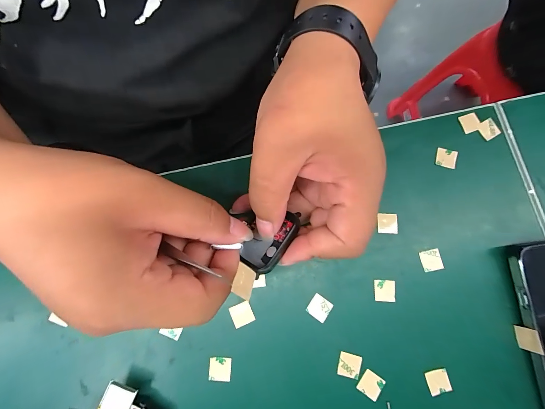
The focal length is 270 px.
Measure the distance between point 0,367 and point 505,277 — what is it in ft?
1.227

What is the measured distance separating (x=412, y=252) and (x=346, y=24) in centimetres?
16.4

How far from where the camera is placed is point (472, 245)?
206mm

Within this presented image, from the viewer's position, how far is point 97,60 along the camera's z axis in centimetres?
19.6

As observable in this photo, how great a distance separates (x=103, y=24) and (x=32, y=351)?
238 millimetres

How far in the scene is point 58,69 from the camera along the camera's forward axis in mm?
196

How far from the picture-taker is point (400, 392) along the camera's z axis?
18.6 cm

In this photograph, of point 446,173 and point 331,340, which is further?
point 446,173

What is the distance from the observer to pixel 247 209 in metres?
0.183

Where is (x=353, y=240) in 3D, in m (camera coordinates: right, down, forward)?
(0.042, 0.019, 0.141)

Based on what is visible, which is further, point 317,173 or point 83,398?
point 83,398

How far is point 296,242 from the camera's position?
0.517 feet

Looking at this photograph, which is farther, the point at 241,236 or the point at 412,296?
the point at 412,296

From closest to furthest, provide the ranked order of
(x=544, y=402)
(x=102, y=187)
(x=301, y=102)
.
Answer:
(x=102, y=187) < (x=301, y=102) < (x=544, y=402)

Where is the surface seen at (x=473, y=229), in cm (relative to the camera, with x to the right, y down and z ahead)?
(15.5, 2.0, 20.7)

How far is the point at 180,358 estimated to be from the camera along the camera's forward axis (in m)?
0.192

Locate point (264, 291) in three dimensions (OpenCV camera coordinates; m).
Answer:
(-0.006, 0.065, 0.200)

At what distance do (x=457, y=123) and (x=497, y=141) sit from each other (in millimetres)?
36

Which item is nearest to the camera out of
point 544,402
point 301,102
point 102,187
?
point 102,187

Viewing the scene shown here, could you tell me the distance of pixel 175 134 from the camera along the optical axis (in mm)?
290

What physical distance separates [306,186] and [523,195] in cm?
17.8

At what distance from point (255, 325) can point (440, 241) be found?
15.4cm

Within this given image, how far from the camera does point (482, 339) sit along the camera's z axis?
0.632 ft
